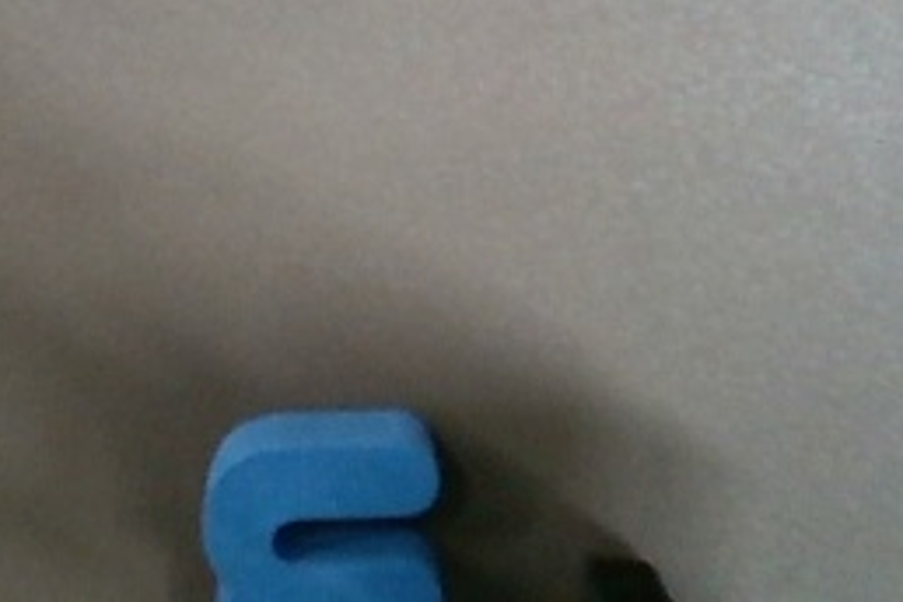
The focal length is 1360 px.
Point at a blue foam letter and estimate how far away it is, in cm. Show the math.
Pixel: (330, 596)
Endpoints: (216, 590), (443, 583)
Size in the image = √((443 − 216)² + (590 − 583)²) = 227 px
Real size ≈ 2.3 cm
Distance from the camera = focal length × real size / size in the image = 1360 × 2.3 / 227 = 13.8 cm
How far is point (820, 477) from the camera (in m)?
0.139
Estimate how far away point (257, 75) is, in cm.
13.3
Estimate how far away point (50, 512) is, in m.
0.144
